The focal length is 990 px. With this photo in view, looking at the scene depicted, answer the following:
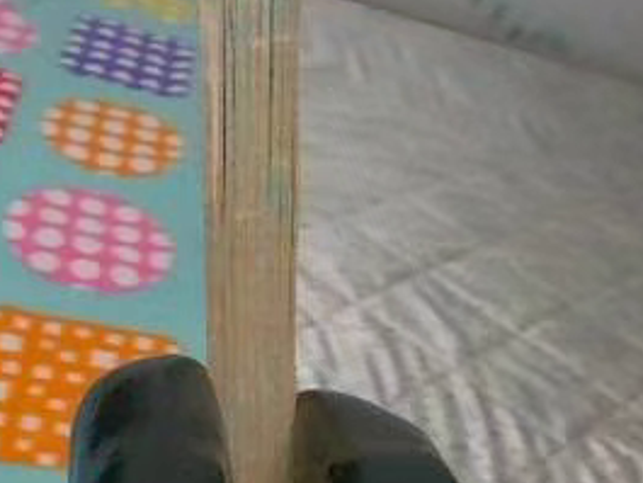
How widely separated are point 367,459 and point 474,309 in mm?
756

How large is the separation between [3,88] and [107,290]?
0.907 feet

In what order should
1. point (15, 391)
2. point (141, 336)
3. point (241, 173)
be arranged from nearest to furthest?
point (241, 173) → point (15, 391) → point (141, 336)

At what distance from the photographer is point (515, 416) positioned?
71.9 cm

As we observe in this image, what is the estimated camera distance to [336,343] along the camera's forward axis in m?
0.725

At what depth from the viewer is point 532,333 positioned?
0.822m

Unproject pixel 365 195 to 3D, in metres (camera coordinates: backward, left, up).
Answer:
(-0.931, -0.038, 0.040)

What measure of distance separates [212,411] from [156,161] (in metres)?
0.781

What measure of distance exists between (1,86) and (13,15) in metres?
0.147

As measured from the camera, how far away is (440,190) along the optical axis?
99.0 cm

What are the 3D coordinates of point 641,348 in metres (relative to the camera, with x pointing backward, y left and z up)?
(-0.860, -0.263, -0.091)

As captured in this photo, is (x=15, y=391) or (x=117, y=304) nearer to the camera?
(x=15, y=391)

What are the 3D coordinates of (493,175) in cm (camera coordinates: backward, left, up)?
(-105.8, -17.2, 6.4)

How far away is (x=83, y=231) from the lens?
734mm

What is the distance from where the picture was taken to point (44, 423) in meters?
0.559

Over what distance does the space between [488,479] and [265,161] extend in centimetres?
57.9

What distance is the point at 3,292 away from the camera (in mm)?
647

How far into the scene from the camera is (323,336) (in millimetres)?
727

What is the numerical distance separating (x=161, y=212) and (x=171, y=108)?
18.1cm

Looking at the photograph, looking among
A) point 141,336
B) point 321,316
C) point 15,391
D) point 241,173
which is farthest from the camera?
point 321,316

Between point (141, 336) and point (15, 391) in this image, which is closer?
point (15, 391)

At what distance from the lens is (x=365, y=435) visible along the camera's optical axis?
0.085 metres
